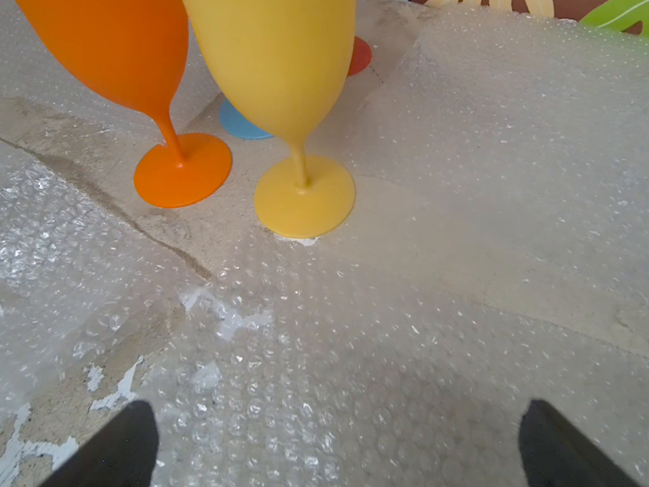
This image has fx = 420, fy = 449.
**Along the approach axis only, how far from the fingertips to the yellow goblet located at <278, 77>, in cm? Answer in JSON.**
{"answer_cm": 12.2}

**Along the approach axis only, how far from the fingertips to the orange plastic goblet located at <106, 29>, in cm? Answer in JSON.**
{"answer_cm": 14.5}

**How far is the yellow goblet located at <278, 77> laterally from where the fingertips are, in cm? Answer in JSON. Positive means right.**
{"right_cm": -2.7}

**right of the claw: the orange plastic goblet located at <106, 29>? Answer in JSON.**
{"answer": false}

